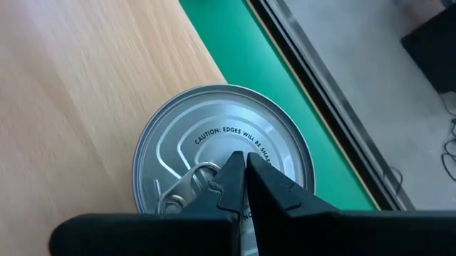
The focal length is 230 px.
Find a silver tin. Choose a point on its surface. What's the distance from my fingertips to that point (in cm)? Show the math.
Where the fingertips would meet: at (249, 167), depth ≈ 10.9 cm
Silver tin: at (219, 120), depth ≈ 11.0 cm
Forward = object depth − fingertip depth = 11.0 − 10.9 = 0.1 cm
Right of the fingertips ≈ -1.4 cm
Down from the fingertips ≈ -2.2 cm
Total distance = √(forward² + right² + down²) = √(0.1² + (-1.4)² + (-2.2)²) = 2.6 cm
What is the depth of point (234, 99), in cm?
11.4
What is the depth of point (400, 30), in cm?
183.2
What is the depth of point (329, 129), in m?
0.35
